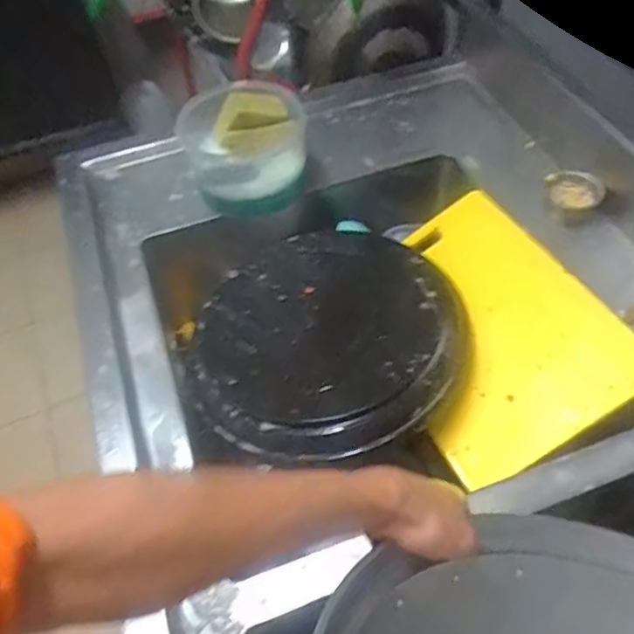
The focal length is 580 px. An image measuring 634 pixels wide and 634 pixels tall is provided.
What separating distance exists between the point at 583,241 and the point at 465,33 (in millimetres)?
456

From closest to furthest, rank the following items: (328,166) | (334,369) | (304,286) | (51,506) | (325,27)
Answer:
(51,506), (334,369), (304,286), (328,166), (325,27)

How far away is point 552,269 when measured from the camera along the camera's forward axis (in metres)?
0.701

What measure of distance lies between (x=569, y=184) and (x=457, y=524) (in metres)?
0.574

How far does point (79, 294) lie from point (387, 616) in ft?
1.845

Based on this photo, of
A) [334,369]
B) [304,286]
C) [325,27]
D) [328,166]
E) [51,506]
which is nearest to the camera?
[51,506]

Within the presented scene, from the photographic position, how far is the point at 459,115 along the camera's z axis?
0.955 metres

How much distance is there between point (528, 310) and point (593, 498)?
8.54 inches

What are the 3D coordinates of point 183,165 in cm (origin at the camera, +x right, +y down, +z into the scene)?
(-20.6, -23.4, 90.1)

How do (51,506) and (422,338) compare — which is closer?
(51,506)

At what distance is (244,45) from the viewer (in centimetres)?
102.3

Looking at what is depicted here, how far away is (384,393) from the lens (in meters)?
0.607

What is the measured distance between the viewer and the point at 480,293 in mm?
715

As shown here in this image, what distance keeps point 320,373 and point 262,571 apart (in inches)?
8.09

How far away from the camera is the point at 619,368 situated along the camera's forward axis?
61.9cm

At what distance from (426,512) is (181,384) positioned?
1.497 feet

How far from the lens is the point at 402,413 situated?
0.607 meters

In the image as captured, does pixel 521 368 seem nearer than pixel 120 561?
No

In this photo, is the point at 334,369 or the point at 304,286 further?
the point at 304,286

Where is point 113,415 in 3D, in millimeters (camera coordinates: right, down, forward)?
(-233, 112, 665)

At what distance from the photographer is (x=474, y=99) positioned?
0.963 meters

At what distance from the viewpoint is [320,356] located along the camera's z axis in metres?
0.649

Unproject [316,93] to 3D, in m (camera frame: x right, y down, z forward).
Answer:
(-0.001, -0.374, 0.971)
